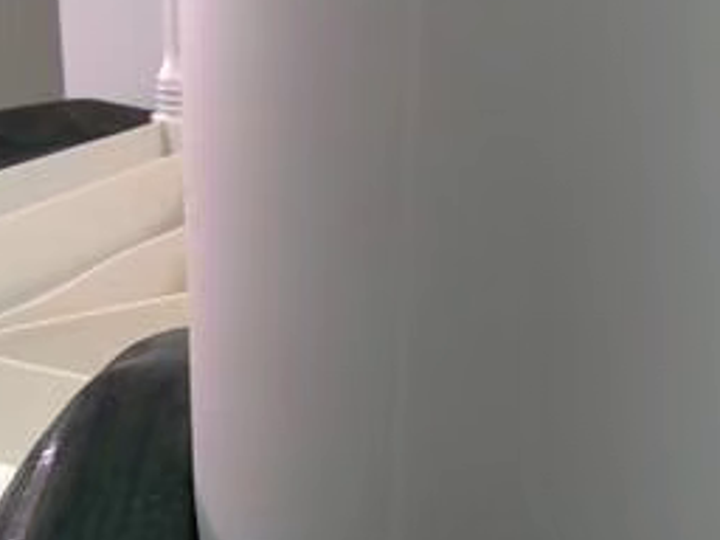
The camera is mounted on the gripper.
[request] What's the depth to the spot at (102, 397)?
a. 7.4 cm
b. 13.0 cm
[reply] a.
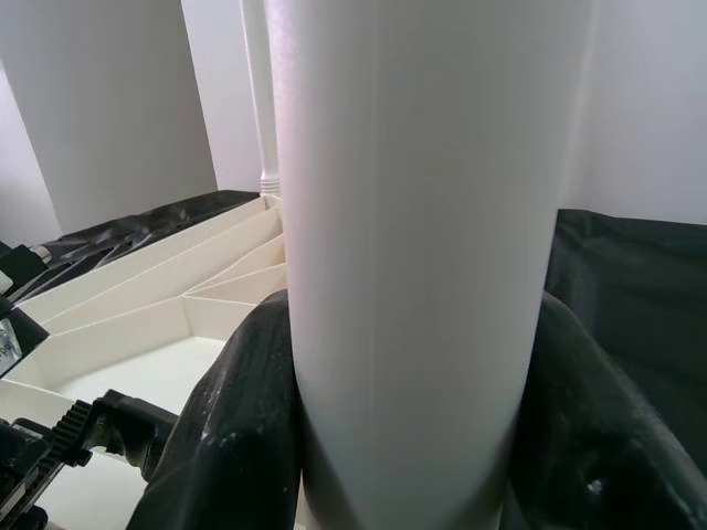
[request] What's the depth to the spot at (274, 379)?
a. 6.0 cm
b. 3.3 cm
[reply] a.
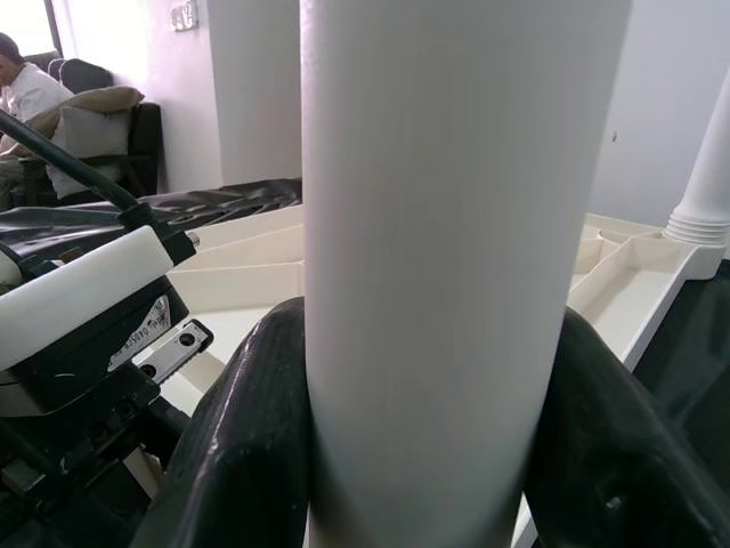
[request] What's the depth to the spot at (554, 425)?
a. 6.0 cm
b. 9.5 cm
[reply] a.
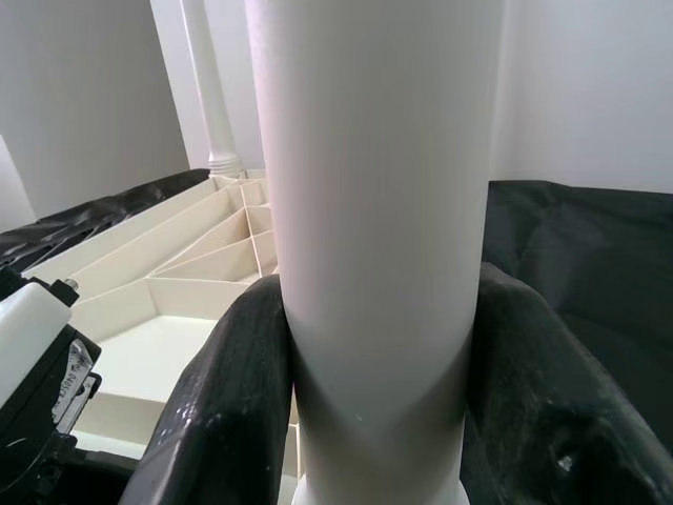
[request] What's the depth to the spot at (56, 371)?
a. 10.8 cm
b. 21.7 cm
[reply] a.
